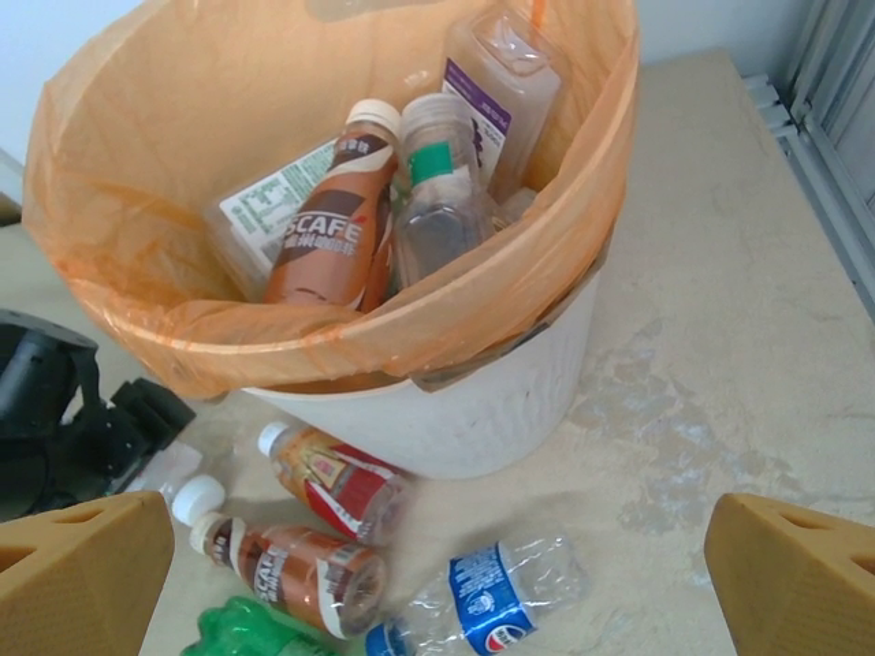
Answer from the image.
How much more must the gripper move forward for its fingers to be level with the green bottle?
Close to 165 millimeters.
In this wrist-cam shot, is the green bottle right of the fingers? Answer yes or no.
No
by how far is the green bottle above or below the gripper axis in the wrist cam image
Moving 281 millimeters down aligns it.
